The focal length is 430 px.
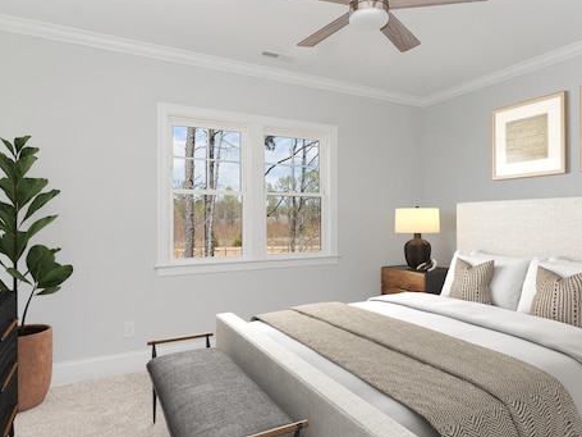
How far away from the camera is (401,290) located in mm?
4281

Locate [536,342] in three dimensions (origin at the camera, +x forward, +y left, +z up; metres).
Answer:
(2.18, -1.29, -0.65)

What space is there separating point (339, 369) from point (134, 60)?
295cm

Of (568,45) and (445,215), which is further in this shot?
(445,215)

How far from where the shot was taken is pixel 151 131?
144 inches

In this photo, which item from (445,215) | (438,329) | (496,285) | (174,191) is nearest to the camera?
(438,329)

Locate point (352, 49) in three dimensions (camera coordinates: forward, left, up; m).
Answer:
(3.55, -0.52, 1.40)

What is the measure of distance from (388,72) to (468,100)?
97 centimetres

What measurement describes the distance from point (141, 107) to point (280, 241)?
174cm

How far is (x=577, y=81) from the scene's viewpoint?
3.35 metres

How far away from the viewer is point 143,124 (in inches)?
143

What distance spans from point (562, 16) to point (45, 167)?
3.87 meters

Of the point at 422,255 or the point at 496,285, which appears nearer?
the point at 496,285

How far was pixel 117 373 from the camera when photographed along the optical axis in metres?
3.49

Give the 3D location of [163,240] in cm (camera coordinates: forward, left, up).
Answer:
(369, 106, -18)

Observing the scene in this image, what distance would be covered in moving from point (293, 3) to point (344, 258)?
2.52 m

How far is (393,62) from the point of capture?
382 centimetres

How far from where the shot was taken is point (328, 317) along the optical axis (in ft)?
9.02

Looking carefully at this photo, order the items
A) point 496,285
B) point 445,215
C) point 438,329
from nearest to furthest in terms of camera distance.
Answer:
point 438,329 → point 496,285 → point 445,215

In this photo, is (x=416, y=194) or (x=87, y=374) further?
(x=416, y=194)

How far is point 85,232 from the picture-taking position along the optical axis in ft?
11.3

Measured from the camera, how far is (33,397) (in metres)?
2.89

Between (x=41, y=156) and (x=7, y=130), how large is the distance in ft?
0.90
